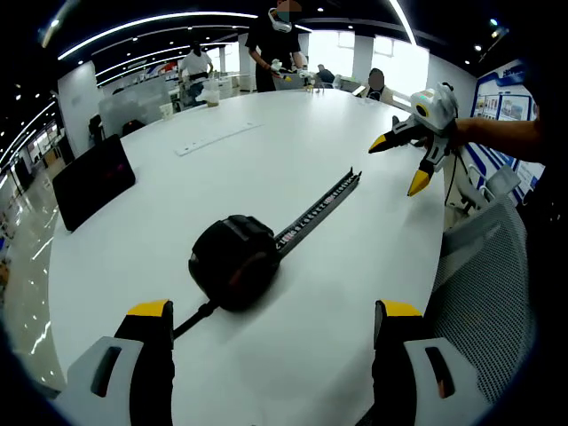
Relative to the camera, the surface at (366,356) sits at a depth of 14.6 cm.
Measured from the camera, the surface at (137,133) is 66.5 cm away.
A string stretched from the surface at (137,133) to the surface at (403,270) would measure 110.3 cm.
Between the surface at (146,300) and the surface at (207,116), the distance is 77.7 cm.
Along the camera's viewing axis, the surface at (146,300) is 17.9 cm out.
